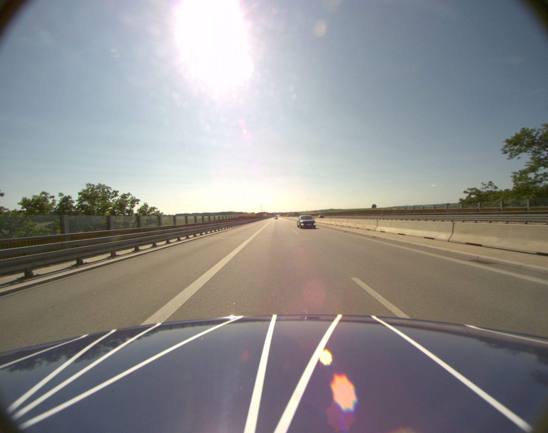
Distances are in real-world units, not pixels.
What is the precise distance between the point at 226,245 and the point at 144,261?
4.27 meters

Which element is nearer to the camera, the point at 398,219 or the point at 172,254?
the point at 172,254

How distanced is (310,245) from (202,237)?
31.7ft

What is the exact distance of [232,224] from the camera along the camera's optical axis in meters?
29.3

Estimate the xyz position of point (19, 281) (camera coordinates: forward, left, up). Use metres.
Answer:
(5.29, 7.03, -1.73)

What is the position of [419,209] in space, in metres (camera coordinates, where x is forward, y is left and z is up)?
(29.88, -22.39, 1.43)

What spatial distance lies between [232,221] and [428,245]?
29.2 meters

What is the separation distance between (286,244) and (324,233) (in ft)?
21.7

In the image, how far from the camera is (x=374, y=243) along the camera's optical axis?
34.0 ft

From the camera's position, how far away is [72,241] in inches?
294

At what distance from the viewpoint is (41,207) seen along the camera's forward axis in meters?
11.1

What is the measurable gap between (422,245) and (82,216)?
26391mm

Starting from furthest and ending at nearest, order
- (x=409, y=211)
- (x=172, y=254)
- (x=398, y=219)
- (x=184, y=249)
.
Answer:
(x=398, y=219) → (x=409, y=211) → (x=184, y=249) → (x=172, y=254)

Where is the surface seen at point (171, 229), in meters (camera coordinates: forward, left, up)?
(14.38, 7.74, -0.78)

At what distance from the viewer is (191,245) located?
12.0 meters

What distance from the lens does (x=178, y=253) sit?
9.45 meters

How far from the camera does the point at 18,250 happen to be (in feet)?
19.2

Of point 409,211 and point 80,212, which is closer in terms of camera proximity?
point 80,212

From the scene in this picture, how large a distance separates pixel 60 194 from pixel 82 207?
1820 mm

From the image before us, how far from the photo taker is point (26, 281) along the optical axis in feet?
17.0

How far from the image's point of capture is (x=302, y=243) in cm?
1115

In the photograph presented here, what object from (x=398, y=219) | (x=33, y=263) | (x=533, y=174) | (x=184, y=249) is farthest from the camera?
(x=398, y=219)

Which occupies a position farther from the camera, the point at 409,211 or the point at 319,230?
the point at 409,211
